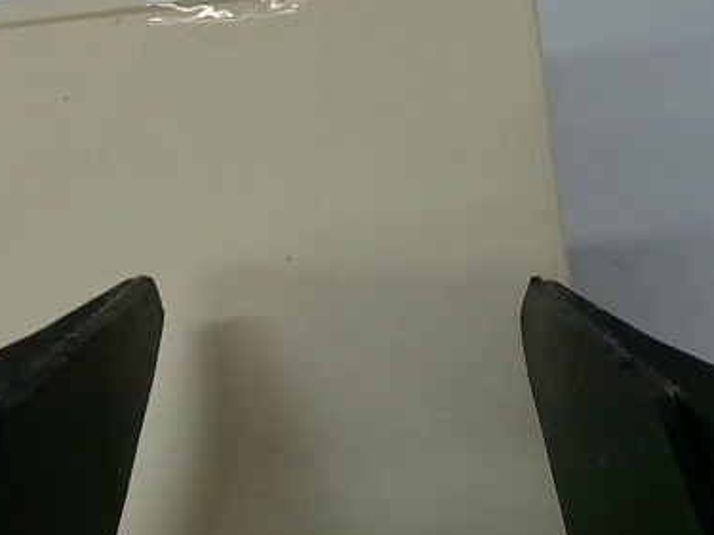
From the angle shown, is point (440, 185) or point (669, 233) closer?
point (440, 185)

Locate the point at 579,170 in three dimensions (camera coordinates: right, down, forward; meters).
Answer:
(0.123, -0.054, 0.414)

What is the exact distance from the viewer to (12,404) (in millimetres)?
87

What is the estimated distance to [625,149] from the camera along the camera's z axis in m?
0.41

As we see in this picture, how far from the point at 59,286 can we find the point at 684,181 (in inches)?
13.31

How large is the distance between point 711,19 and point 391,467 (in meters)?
0.39

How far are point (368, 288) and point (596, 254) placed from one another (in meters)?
0.27

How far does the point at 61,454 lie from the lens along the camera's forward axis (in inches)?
4.07

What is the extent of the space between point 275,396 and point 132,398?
31mm

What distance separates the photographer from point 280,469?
0.15 metres

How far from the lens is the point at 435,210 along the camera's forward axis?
16.5 cm

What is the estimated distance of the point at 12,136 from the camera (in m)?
0.19

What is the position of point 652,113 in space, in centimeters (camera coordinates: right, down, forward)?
(16.6, -8.7, 41.7)

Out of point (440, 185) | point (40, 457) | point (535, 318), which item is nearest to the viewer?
point (40, 457)

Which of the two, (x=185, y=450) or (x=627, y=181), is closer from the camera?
(x=185, y=450)

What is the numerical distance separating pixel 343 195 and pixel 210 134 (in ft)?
0.13

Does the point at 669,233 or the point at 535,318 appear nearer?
the point at 535,318

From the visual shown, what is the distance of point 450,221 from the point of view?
163 mm

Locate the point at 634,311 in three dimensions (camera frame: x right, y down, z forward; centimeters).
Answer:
(14.0, 2.1, 38.4)

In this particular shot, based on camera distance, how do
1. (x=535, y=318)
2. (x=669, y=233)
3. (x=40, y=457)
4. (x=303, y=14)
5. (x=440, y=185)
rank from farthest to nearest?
(x=669, y=233) > (x=303, y=14) > (x=440, y=185) > (x=535, y=318) > (x=40, y=457)

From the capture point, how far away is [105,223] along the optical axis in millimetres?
176

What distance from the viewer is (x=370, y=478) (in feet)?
0.48

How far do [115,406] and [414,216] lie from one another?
0.07m
